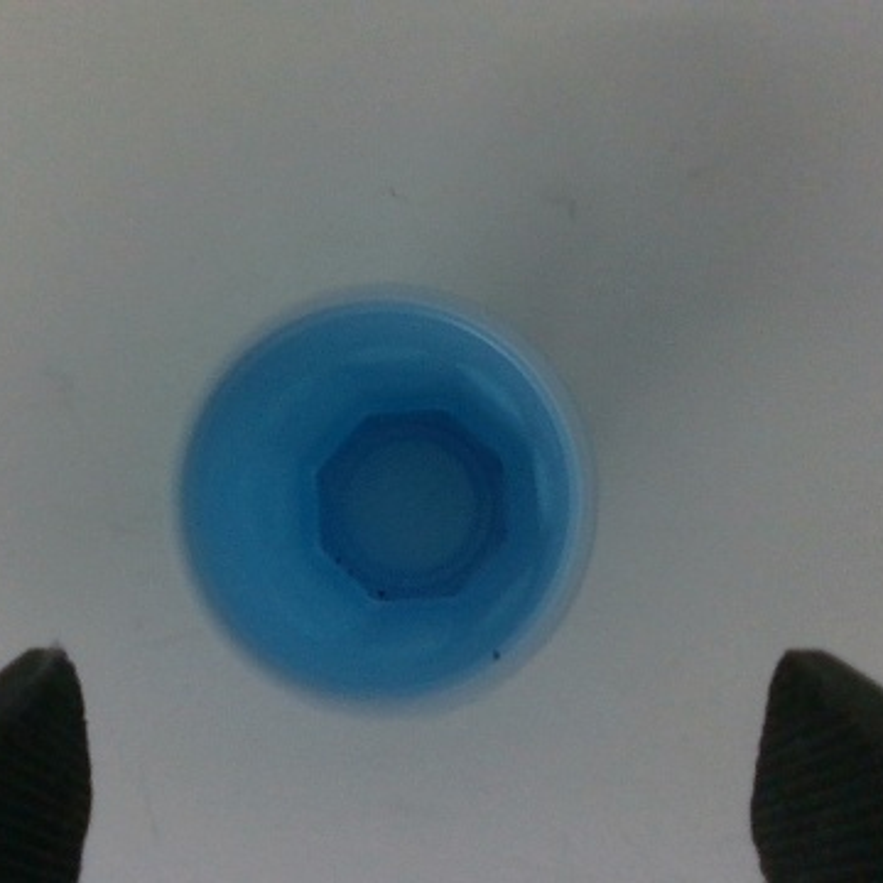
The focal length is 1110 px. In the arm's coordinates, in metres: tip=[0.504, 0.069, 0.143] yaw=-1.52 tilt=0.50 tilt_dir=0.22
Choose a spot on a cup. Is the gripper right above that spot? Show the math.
Cup: at (386, 501)
Going straight down, the gripper lands at: (442, 674)
Gap right in the image ≈ -0.013 m
Gap up in the image ≈ 0.040 m
Image right, in the arm's axes = (cos(yaw), sin(yaw)) = (cos(-1.52), sin(-1.52)) = (0.051, -0.999)
Image up, in the arm's axes = (-sin(yaw), cos(yaw)) = (0.999, 0.051)
Move = gap right × image right + gap up × image up = -0.013 × (0.051, -0.999) + 0.040 × (0.999, 0.051) = (0.039, 0.015) m
Target = tip + move = (0.504, 0.069) + (0.039, 0.015) = (0.543, 0.084) m
Distance to move = √(0.039² + 0.015²) = 0.042 m
Lined up (within 0.02 m)? 0.042 ≥ 0.02, so no
